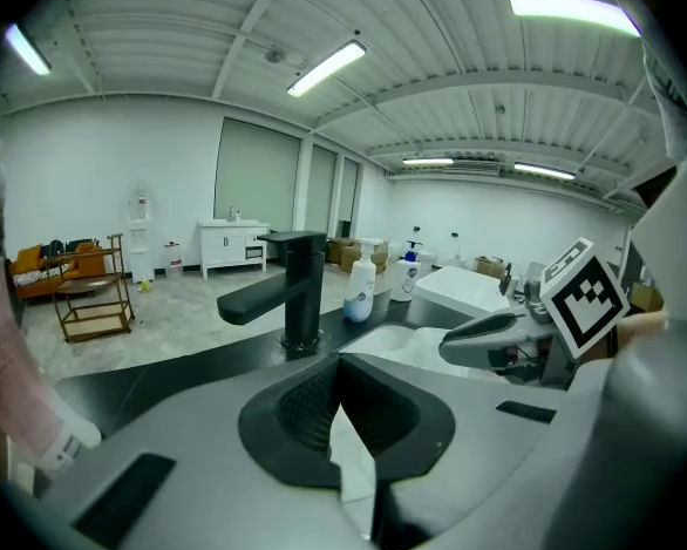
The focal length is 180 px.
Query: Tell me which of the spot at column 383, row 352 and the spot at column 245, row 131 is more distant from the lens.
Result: the spot at column 245, row 131
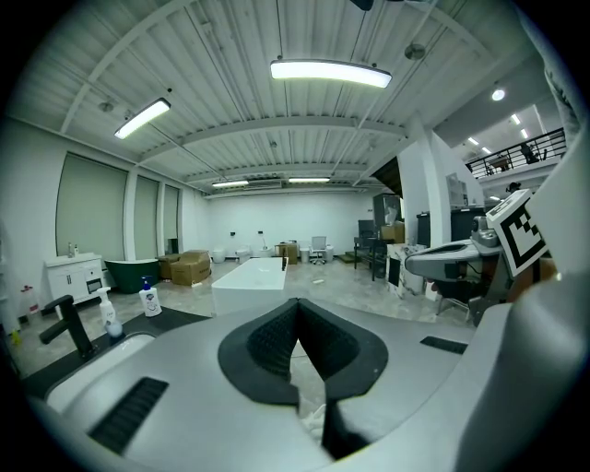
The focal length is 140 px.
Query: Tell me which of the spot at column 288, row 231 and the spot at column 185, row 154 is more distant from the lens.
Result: the spot at column 288, row 231
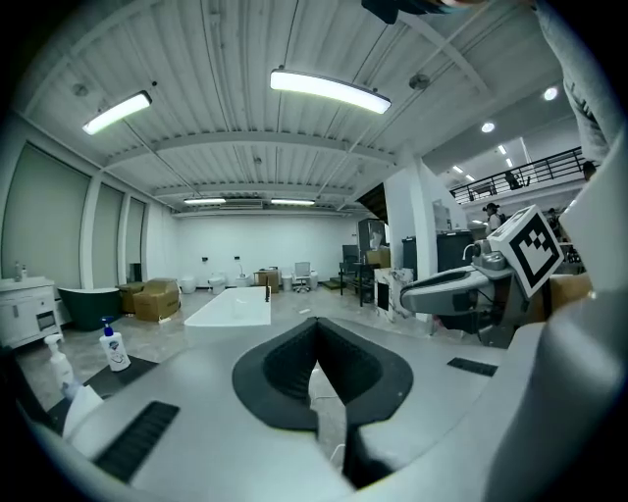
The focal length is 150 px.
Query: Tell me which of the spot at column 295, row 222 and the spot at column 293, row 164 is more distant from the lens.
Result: the spot at column 295, row 222
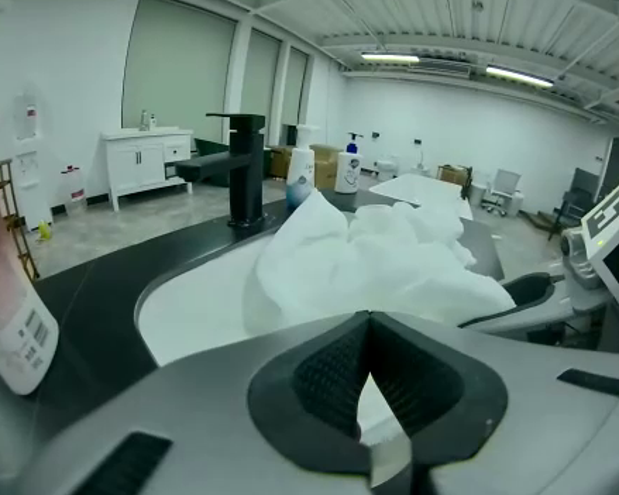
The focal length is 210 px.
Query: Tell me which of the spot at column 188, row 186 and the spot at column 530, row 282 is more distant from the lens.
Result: the spot at column 188, row 186
